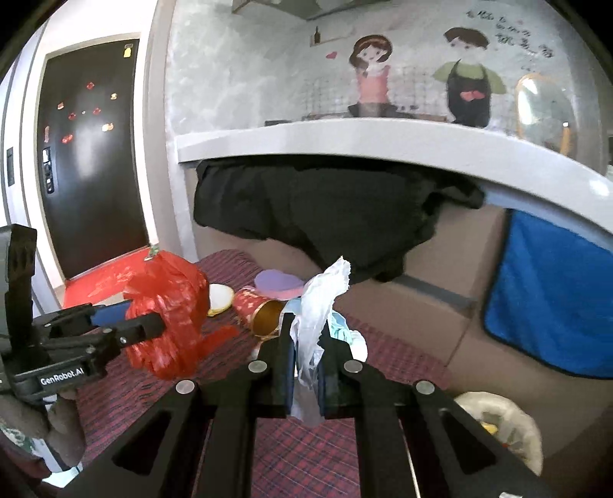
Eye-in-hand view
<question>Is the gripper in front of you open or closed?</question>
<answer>Closed, or nearly so</answer>
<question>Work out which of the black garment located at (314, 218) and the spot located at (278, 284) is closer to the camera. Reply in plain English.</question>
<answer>The black garment, by the look of it.</answer>
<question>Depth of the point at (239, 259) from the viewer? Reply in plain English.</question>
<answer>The point at (239, 259) sits about 23.3 inches away.</answer>
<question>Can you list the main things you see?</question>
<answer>I see a red plastic bag, a white crumpled bag, a red can, a black cloth, a blue cloth, a pale round basket, a dark door and a wall with two cartoon figures.</answer>
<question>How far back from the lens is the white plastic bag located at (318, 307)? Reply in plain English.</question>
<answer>3.9 inches from the camera.</answer>
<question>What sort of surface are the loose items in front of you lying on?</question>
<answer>A dark red patterned cloth</answer>
